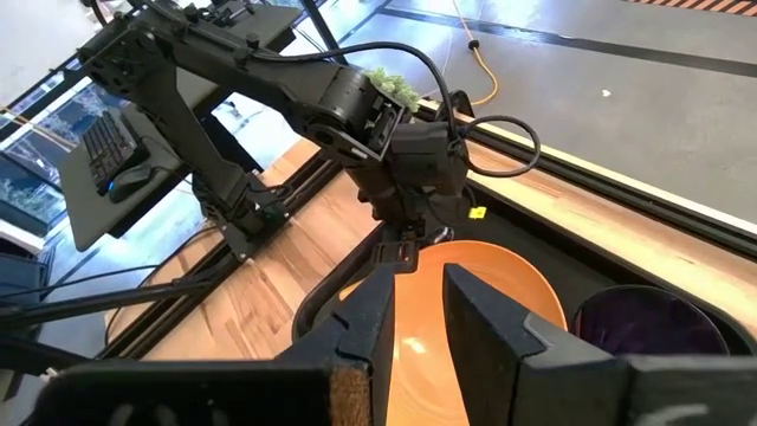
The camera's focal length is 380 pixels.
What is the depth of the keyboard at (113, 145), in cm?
104.0
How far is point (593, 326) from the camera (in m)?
0.299
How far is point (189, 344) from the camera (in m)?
0.643
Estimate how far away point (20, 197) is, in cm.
284.8
